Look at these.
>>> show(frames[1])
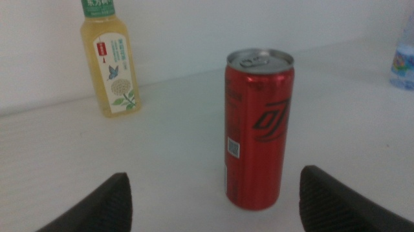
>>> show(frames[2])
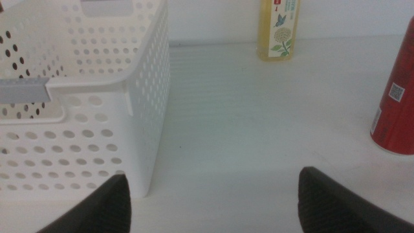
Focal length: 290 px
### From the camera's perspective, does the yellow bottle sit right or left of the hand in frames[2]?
Right

